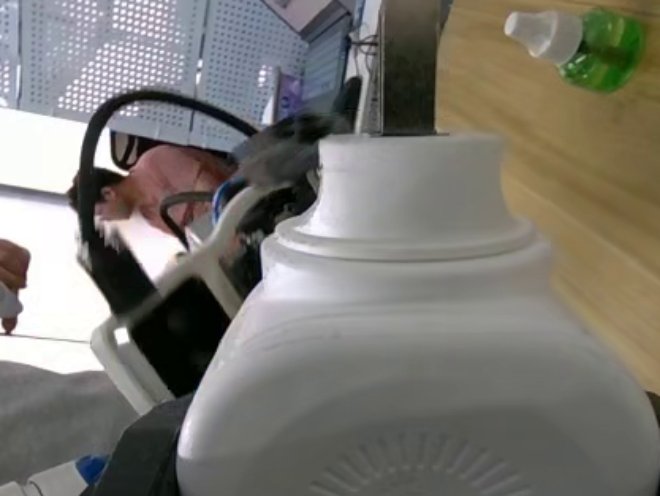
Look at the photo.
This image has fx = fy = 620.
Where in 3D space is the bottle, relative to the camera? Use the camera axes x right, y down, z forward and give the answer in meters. (0.146, -0.168, 0.356)
